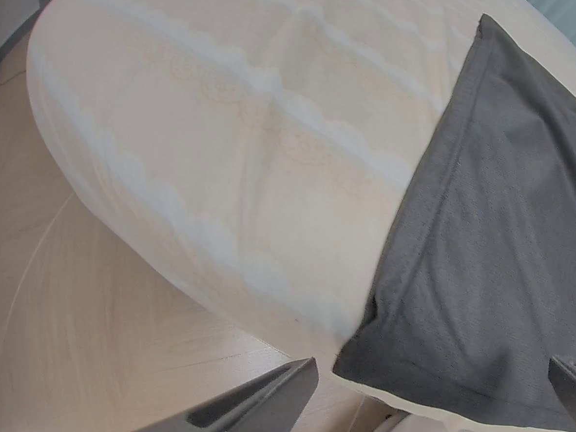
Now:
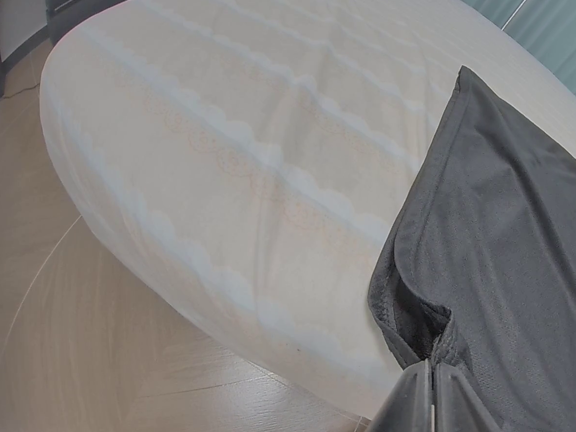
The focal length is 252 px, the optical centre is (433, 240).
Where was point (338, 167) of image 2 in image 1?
[348, 97]
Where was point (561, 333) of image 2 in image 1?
out of view
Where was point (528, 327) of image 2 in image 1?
[565, 295]
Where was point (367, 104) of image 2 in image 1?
[382, 37]
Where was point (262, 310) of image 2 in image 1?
[248, 269]
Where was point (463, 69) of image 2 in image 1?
[484, 17]
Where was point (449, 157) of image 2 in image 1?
[476, 99]
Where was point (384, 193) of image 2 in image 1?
[404, 130]
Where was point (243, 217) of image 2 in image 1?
[228, 150]
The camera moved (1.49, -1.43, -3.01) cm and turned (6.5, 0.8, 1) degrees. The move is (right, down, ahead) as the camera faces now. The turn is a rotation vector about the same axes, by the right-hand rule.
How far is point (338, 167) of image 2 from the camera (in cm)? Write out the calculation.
Same point in image 1: (348, 97)
Lens distortion: too large to triangulate
Estimated depth: about 16.3 cm
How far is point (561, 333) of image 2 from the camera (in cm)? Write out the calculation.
Same point in image 1: out of view, so can't triangulate
Estimated depth: about 20.3 cm
